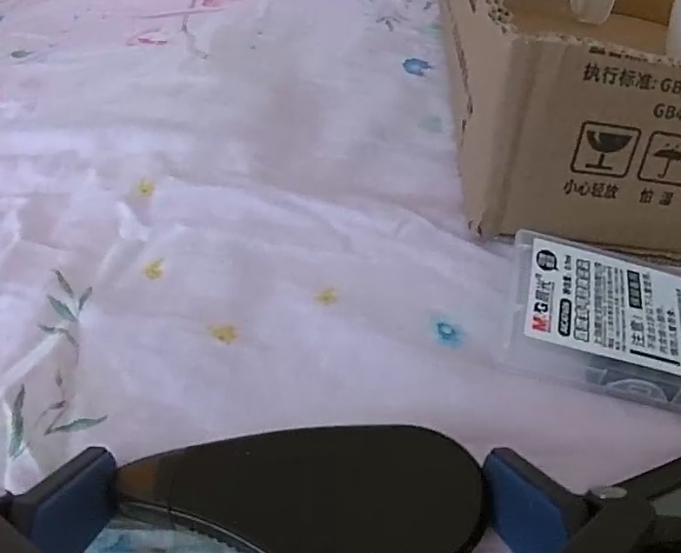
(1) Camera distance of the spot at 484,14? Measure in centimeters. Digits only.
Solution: 19.0
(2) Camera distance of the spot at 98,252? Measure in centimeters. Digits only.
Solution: 19.9
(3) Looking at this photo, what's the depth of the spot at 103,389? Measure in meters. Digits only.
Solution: 0.162
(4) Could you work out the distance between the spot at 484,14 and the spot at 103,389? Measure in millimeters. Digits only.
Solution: 159
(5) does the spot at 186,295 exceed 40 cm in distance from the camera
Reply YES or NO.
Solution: NO
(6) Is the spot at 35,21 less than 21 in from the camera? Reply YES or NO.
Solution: YES
